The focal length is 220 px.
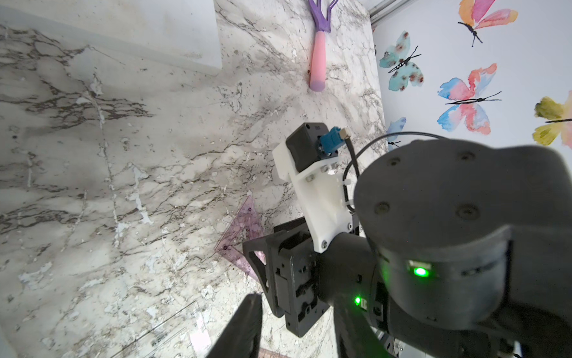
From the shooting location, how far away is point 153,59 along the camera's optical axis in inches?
7.76

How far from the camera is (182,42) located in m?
0.21

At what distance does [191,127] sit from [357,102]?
1.277 feet

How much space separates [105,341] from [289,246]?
0.14 metres

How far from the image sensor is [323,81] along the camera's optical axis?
14.03 inches

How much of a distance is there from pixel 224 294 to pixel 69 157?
0.17 m

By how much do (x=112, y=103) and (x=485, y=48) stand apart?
0.71m

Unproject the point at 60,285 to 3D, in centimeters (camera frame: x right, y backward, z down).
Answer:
(-14.8, -15.0, 6.6)

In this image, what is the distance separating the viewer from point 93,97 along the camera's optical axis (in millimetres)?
173

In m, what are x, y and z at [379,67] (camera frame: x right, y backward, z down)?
(0.289, -0.658, -0.322)

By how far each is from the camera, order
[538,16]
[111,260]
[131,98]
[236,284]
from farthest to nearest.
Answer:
1. [538,16]
2. [236,284]
3. [131,98]
4. [111,260]

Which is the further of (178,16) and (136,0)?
(178,16)

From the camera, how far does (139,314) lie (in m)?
0.18

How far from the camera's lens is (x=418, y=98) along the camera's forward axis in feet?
1.92

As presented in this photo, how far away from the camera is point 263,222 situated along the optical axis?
0.27 meters

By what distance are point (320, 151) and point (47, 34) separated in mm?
201

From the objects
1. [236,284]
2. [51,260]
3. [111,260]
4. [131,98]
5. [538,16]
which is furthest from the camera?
[538,16]

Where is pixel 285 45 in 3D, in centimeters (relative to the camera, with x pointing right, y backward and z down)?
(0.0, -33.3, -19.1)

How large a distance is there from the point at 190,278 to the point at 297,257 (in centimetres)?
11.4

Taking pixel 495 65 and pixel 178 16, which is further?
pixel 495 65

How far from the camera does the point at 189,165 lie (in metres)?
0.22

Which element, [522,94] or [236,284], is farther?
[522,94]

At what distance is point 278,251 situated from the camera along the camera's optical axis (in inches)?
6.20
